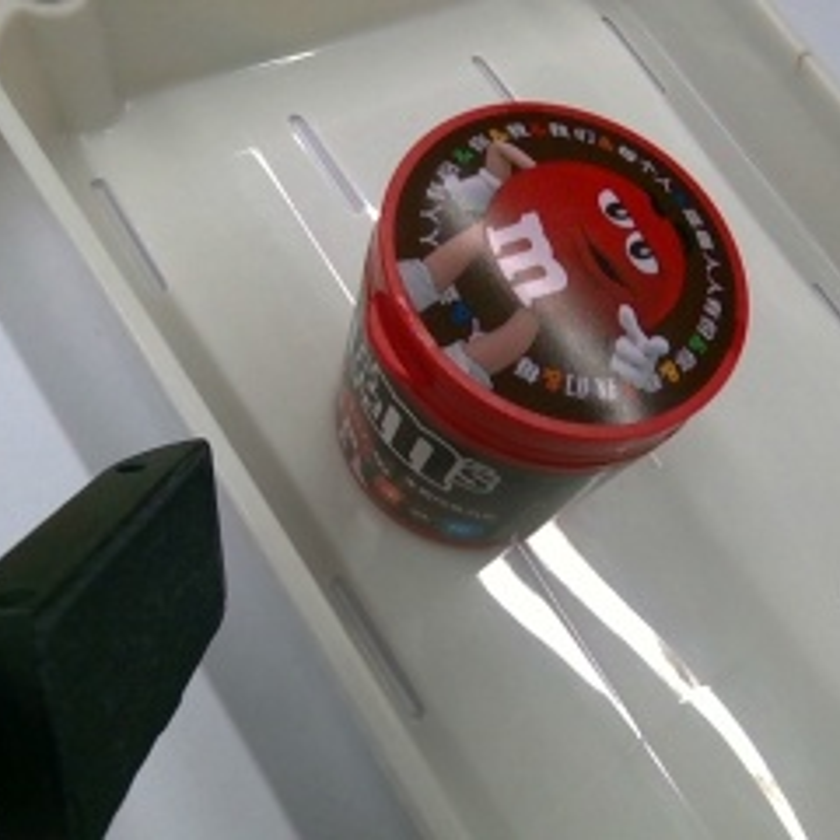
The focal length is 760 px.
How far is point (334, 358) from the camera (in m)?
0.19
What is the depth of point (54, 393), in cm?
17.1
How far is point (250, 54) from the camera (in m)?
0.21
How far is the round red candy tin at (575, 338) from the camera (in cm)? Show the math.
Real size ≈ 6.0 cm
Edge pixels: (366, 293), (729, 372)
Apparent size = √((729 − 366)² + (372 − 293)²) = 371 px
Distance = focal length × real size / apparent size = 760 × 6.0 / 371 = 12.3 cm
